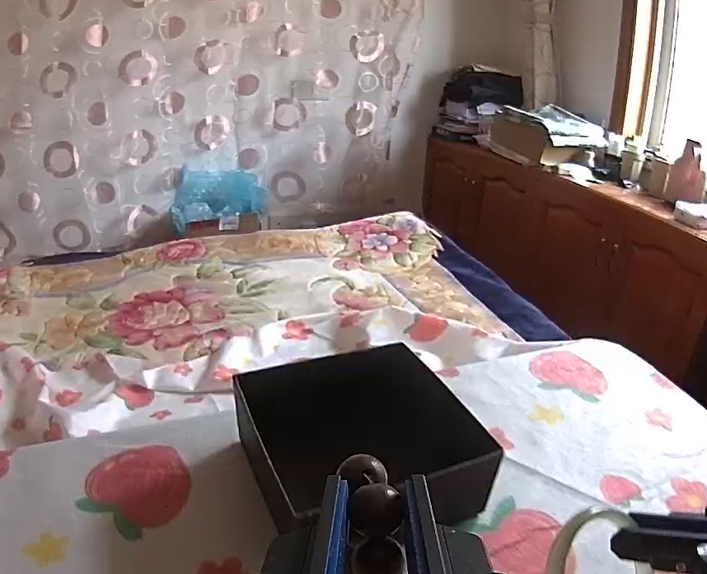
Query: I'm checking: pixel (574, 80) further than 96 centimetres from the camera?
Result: yes
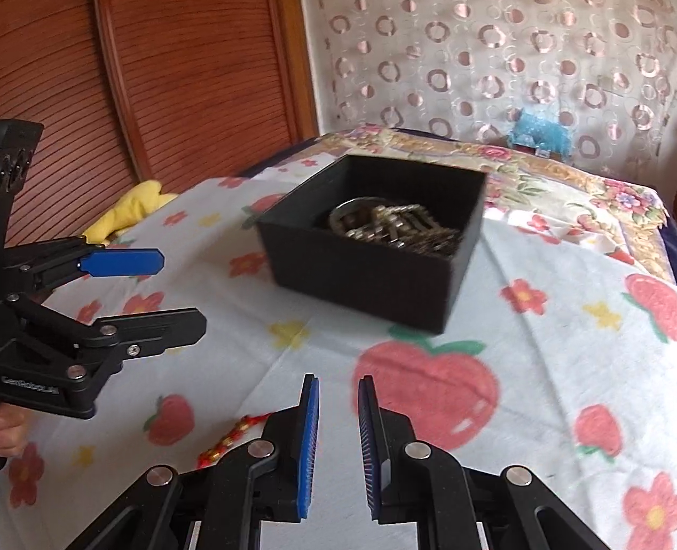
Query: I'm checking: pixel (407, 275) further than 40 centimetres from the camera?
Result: no
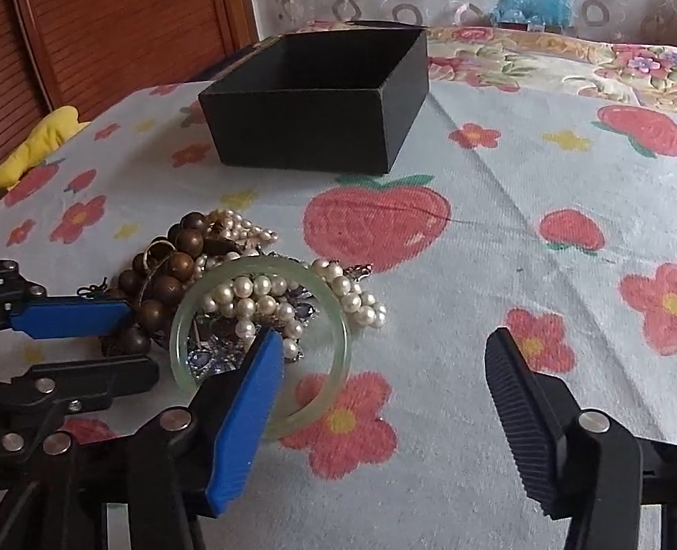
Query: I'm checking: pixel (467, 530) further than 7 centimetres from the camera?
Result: yes
